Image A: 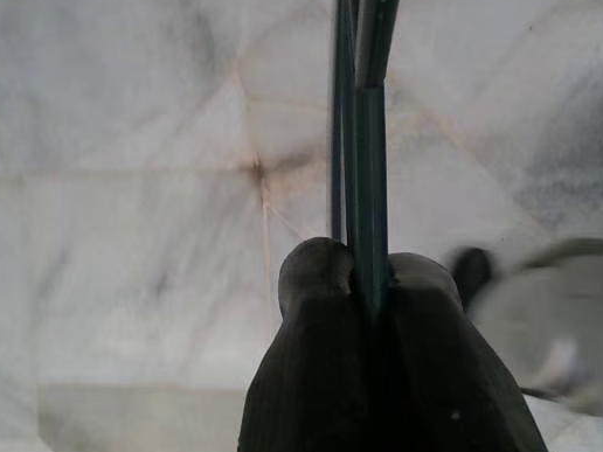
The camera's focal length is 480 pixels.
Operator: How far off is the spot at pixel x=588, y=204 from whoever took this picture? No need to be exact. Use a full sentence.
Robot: Looking through the camera, the spot at pixel x=588, y=204 is about 59 centimetres away.
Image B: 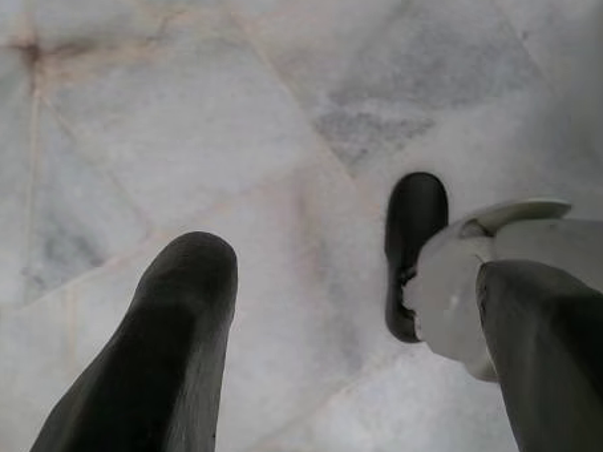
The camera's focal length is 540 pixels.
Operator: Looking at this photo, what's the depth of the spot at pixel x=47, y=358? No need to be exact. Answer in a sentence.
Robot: The distance between the camera and the spot at pixel x=47, y=358 comes out to 66 centimetres.
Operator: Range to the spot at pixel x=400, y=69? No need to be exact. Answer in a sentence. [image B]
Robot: The distance between the camera and the spot at pixel x=400, y=69 comes out to 61 centimetres.
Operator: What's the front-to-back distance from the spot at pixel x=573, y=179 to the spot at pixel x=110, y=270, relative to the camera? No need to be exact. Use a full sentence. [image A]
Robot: The spot at pixel x=110, y=270 sits deeper in the scene than the spot at pixel x=573, y=179, by 11 centimetres.
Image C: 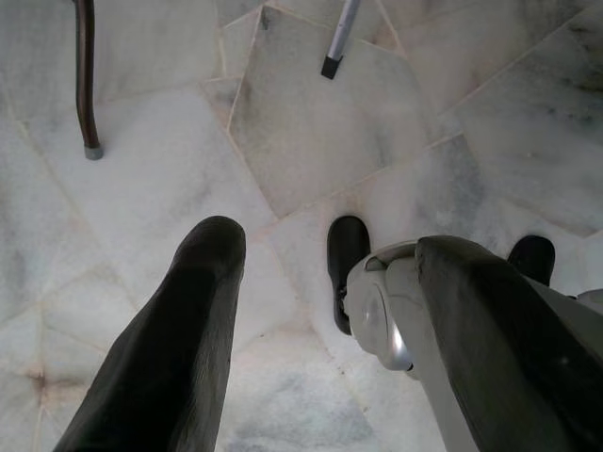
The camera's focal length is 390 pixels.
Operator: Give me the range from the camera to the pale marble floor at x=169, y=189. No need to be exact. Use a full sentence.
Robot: By my estimate, the pale marble floor at x=169, y=189 is 63 centimetres from the camera.
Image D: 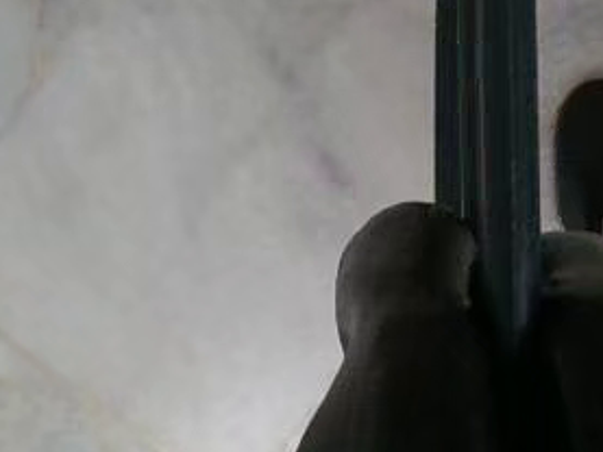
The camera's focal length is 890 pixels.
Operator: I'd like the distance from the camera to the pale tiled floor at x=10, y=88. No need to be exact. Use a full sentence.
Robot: Measured from the camera, the pale tiled floor at x=10, y=88 is 69 centimetres away.
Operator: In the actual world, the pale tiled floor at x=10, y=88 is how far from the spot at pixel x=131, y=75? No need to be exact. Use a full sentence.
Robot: The distance from the pale tiled floor at x=10, y=88 to the spot at pixel x=131, y=75 is 10 centimetres.
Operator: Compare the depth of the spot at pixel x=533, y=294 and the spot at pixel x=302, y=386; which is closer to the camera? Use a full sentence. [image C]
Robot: Of the spot at pixel x=533, y=294 and the spot at pixel x=302, y=386, the shallower in depth is the spot at pixel x=533, y=294.
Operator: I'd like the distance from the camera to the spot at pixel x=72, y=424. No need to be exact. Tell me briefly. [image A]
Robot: The spot at pixel x=72, y=424 sits 73 centimetres from the camera.
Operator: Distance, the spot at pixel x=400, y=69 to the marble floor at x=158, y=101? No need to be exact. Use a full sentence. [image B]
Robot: The real-world distance between the spot at pixel x=400, y=69 and the marble floor at x=158, y=101 is approximately 28 centimetres.
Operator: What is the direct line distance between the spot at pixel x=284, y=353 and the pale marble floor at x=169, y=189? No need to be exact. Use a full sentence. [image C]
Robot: The segment joining the spot at pixel x=284, y=353 and the pale marble floor at x=169, y=189 has a length of 34 centimetres.
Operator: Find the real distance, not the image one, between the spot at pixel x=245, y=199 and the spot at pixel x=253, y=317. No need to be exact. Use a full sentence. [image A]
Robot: The actual distance between the spot at pixel x=245, y=199 and the spot at pixel x=253, y=317 is close to 17 centimetres.
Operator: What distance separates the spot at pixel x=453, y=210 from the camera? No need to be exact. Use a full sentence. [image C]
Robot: The range from the camera to the spot at pixel x=453, y=210 is 63 centimetres.
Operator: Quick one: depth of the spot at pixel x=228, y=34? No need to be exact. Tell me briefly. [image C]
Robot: The spot at pixel x=228, y=34 sits 61 centimetres from the camera.
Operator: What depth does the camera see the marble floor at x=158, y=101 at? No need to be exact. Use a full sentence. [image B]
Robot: The camera sees the marble floor at x=158, y=101 at a depth of 64 centimetres.
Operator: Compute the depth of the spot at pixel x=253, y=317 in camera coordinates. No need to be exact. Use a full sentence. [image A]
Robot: The z-distance from the camera to the spot at pixel x=253, y=317 is 67 centimetres.
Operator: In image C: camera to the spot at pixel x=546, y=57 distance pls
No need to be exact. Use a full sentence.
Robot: The camera is separated from the spot at pixel x=546, y=57 by 61 centimetres.
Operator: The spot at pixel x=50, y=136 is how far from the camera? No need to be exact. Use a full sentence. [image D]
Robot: The range from the camera to the spot at pixel x=50, y=136 is 69 centimetres.
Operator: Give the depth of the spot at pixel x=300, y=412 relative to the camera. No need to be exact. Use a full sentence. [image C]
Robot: The spot at pixel x=300, y=412 lies at roughly 65 centimetres from the camera.
